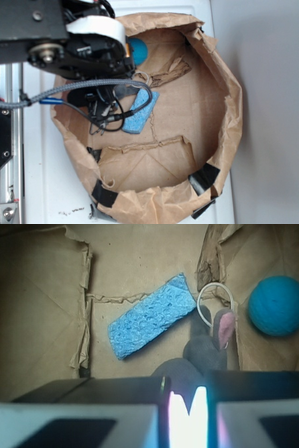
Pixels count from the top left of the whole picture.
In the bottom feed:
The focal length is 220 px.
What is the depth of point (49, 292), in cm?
16.9
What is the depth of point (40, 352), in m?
0.163
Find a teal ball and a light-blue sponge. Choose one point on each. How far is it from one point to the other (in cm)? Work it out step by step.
Teal ball: at (279, 304), depth ≈ 14.0 cm
Light-blue sponge: at (152, 323), depth ≈ 15.3 cm
Difference across the image ≈ 8.4 cm
Depth difference = 15.3 - 14.0 = 1.3 cm
Total distance = sqrt(difference across the image^2 + depth difference^2) = sqrt(8.4^2 + 1.3^2) = 8.5 cm
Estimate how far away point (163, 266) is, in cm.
17.6
